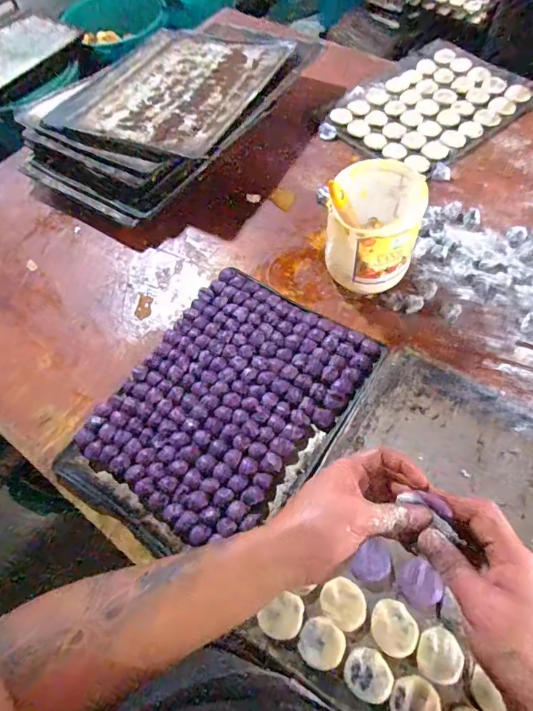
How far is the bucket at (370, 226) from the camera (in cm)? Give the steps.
Opposite edges: (376, 158), (376, 294)
Physical span ≈ 22.6 cm
Span in pixels = 294 − 158 = 136 px
Focal length ≈ 440 px
Depth = focal length × physical span / span in pixels = 440 × 22.6 / 136 = 73.1 cm
